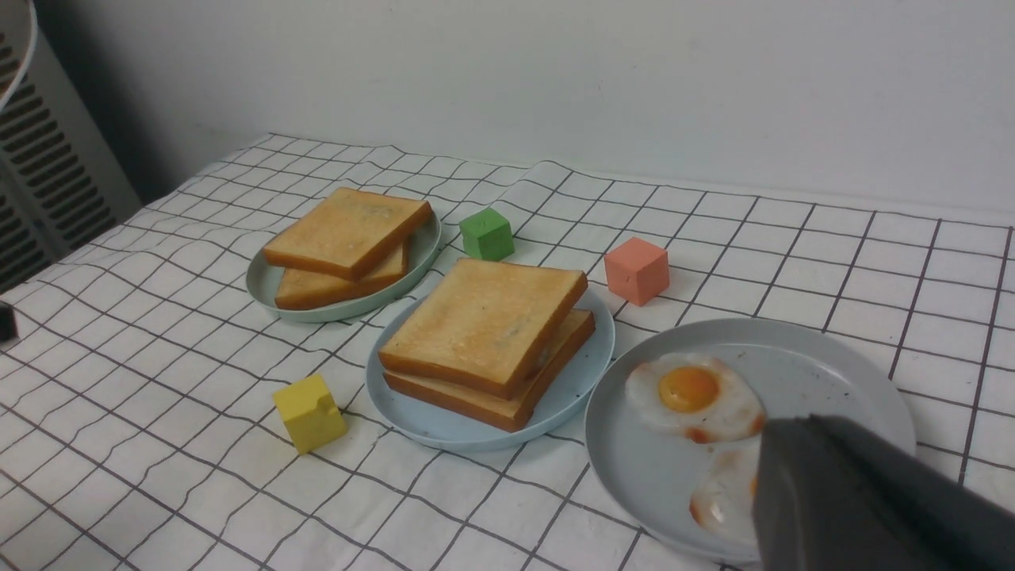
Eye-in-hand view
**Which half of a non-mirrored copy of this photo contains the yellow block near (304, 403), right or left?**
left

**Stitching this image onto the right end of a panorama, would the yellow block near (304, 403) sit nearer the stitch line than the far edge?**
yes

**Turn this picture through a full turn: is the grey plate near (809, 375) then on the left or right of it?**
right

